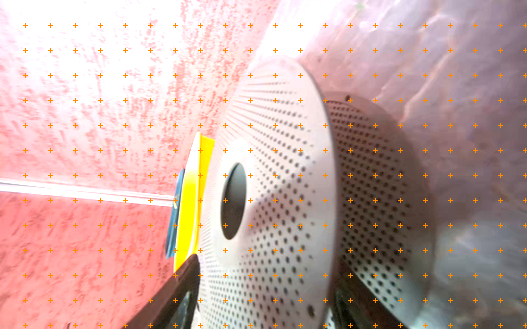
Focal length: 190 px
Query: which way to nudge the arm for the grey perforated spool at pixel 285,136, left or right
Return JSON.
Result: {"result": "right"}
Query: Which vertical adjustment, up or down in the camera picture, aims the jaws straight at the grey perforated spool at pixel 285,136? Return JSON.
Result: {"result": "up"}
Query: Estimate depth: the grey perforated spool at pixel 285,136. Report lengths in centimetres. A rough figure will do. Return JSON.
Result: {"result_cm": 9}
